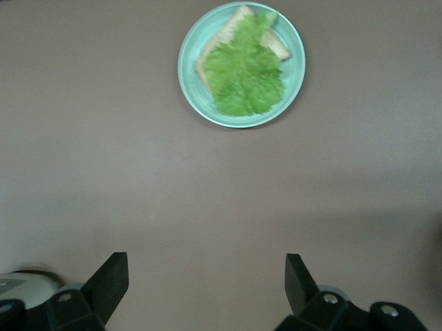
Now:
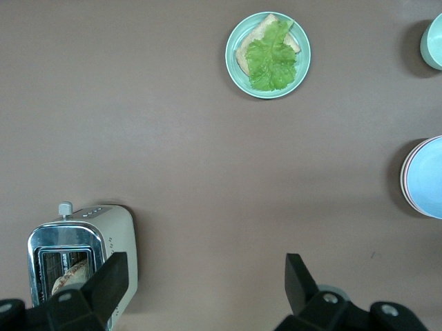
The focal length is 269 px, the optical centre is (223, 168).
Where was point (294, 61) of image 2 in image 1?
[280, 72]
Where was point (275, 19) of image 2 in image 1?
[249, 12]
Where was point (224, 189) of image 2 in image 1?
[182, 259]
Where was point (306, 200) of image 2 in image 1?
hidden
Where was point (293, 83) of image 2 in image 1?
[280, 103]
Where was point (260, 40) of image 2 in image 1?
[228, 43]
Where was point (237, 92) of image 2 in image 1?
[199, 118]
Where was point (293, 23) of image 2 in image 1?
[278, 16]
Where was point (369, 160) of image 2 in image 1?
[407, 221]
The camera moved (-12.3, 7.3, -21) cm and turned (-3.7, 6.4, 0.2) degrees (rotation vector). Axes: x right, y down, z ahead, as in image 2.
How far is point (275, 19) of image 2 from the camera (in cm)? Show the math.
Same point in image 1: (249, 12)
Lens distortion: small
With the camera's turn undone = (249, 12) rotated by (3.7, -6.4, -0.2) degrees = (219, -11)
Disparity in x = 219 - 275 = -56 px
Pixels from centre = 219 - 223 = -4 px
Depth = (focal length · move right - pixels from centre · move ahead) / disparity = (269 · (-12.3) - (-4) · (-21)) / (-56) = (-3308.7 - 84) / (-56) = -3392.7 / (-56) = 60.6 cm
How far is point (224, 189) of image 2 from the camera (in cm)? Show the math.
Same point in image 1: (182, 259)
Lens distortion: small
With the camera's turn undone = (182, 259) rotated by (3.7, -6.4, -0.2) degrees = (152, 242)
Disparity in x = 152 - 224 = -72 px
Pixels from centre = 152 - 223 = -71 px
Depth = (focal length · move right - pixels from centre · move ahead) / disparity = (269 · (-12.3) - (-71) · (-21)) / (-72) = (-3308.7 - 1491) / (-72) = -4799.7 / (-72) = 66.7 cm
